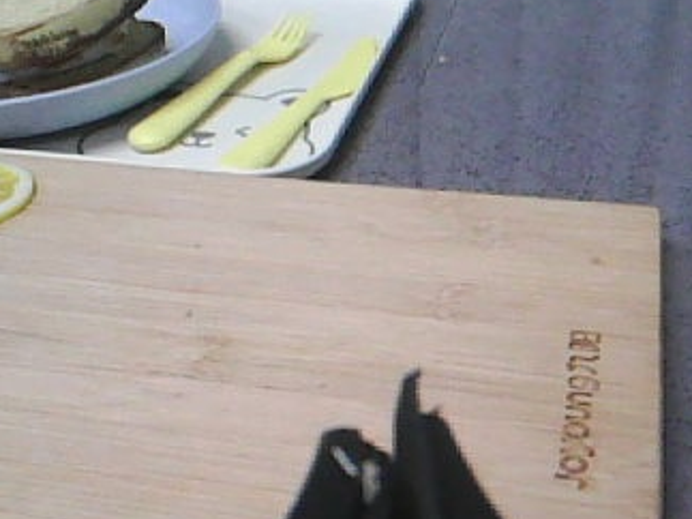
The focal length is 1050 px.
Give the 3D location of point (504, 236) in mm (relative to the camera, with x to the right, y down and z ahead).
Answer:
(59, -8, 394)

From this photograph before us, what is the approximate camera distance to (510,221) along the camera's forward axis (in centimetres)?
40.2

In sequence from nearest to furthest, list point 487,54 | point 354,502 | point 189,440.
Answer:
point 354,502 → point 189,440 → point 487,54

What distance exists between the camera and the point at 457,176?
1.529ft

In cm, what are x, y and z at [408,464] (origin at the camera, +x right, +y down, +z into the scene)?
(0.6, 2.0, 10.2)

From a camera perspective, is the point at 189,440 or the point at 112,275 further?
the point at 112,275

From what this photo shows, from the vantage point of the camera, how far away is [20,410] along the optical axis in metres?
0.329

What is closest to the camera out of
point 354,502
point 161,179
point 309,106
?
point 354,502

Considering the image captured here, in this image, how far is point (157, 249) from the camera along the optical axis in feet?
1.307

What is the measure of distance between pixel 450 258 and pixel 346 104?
0.527ft

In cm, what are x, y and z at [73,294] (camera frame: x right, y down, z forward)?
(-9.6, 1.2, 37.8)

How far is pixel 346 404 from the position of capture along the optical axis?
322 mm

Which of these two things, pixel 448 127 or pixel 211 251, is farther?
pixel 448 127

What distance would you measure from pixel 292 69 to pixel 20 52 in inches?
5.82

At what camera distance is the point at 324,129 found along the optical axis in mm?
500

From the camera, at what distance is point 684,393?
0.343 metres

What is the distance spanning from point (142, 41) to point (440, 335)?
0.852 ft

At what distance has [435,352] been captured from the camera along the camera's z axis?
0.340 meters

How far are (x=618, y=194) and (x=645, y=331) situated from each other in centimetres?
11.8

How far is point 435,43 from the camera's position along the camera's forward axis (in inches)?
23.49

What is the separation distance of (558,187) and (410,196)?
7.5 cm

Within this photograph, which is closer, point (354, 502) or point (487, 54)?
point (354, 502)
